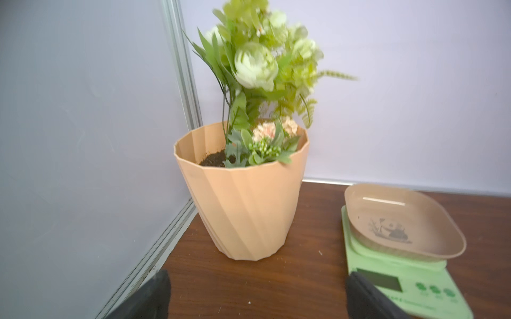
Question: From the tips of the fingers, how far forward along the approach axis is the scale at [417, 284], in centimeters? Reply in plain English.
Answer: The remaining forward travel before the fingers are even with the scale at [417, 284] is 8.9cm.

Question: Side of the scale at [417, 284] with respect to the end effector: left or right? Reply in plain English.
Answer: In the photo, the scale at [417, 284] is found to the right of the gripper.

